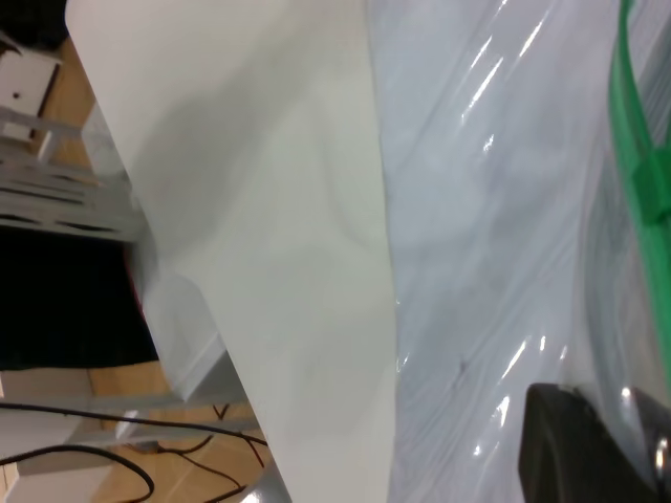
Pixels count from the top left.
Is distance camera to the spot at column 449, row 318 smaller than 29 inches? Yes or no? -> Yes
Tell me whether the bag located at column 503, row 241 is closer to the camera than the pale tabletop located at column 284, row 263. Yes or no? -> Yes
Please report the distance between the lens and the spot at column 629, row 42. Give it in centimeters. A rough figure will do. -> 25 centimeters
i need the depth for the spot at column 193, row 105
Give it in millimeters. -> 487 millimeters
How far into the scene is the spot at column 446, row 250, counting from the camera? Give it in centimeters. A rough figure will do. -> 31 centimeters
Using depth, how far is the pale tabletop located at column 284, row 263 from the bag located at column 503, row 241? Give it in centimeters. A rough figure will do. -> 15 centimeters
